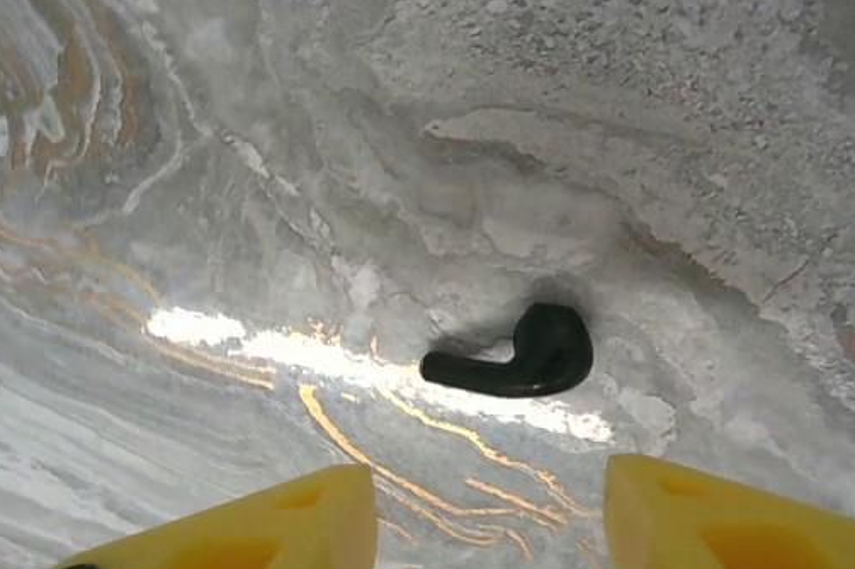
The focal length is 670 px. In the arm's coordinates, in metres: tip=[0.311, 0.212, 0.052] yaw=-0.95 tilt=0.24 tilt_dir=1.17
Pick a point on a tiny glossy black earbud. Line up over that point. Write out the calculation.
Tiny glossy black earbud: at (553, 347)
Going straight down, the gripper lands at: (508, 386)
Offset right in the picture ≈ 0.008 m
Offset up in the picture ≈ 0.008 m
Picture right, in the arm's axes = (cos(yaw), sin(yaw)) = (cos(-0.95), sin(-0.95)) = (0.582, -0.813)
Picture up, in the arm's axes = (-sin(yaw), cos(yaw)) = (0.813, 0.582)
Move = offset right · picture right + offset up · picture up = 0.008 · (0.582, -0.813) + 0.008 · (0.813, 0.582) = (0.011, -0.002) m
Target = tip + move = (0.311, 0.212) + (0.011, -0.002) = (0.322, 0.210) m
Length of the move = √(0.011² + (-0.002)²) = 0.011 m
Lined up to begin with (within 0.02 m)? 0.011 < 0.02, so yes
